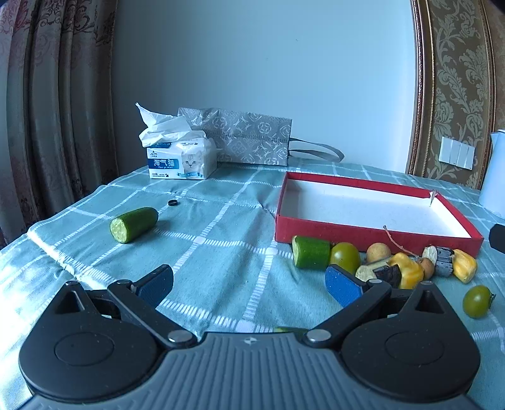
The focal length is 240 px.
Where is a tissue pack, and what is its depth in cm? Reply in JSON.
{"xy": [188, 158], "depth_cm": 45.1}
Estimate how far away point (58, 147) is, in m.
0.57
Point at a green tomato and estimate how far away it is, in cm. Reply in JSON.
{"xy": [344, 254], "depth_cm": 21.3}
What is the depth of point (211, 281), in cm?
21.5
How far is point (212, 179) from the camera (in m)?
0.47
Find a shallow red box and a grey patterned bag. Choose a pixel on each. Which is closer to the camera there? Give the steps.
Shallow red box: pixel (330, 208), depth ≈ 36.1 cm
Grey patterned bag: pixel (244, 137), depth ≈ 55.6 cm
Compare the depths: 36.1 < 55.6
Closer to the camera: shallow red box
